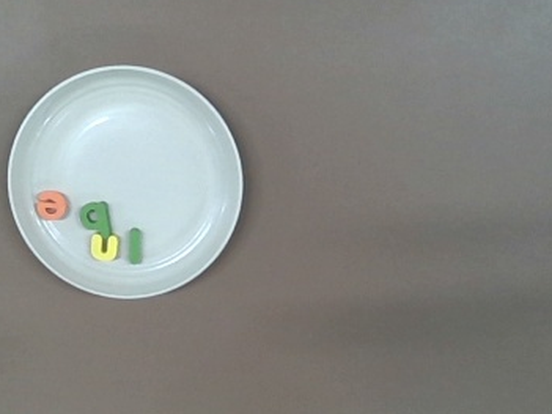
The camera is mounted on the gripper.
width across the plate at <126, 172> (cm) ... 19.7
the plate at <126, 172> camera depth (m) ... 0.534
